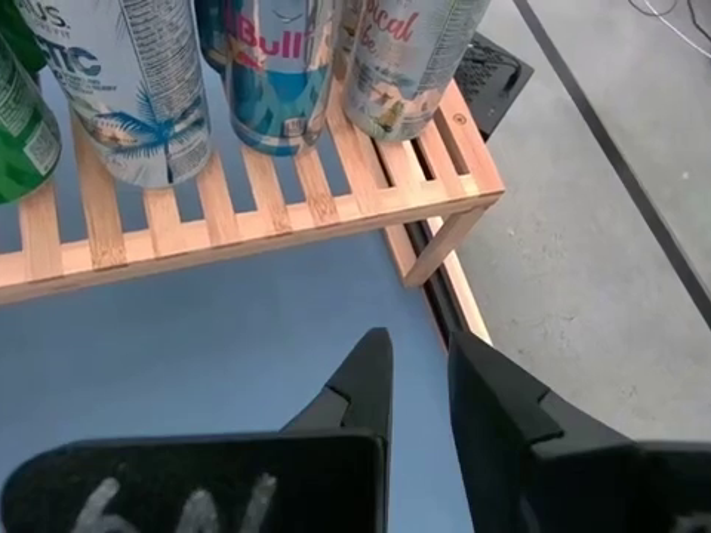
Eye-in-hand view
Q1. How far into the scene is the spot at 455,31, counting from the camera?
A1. 218 millimeters

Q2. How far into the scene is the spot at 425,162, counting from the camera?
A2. 298 millimeters

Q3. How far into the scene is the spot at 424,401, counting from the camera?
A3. 403 millimeters

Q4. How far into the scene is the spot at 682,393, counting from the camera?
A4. 1382 millimeters

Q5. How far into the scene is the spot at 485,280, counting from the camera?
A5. 1432 millimeters

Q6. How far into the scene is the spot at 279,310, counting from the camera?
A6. 413 millimeters

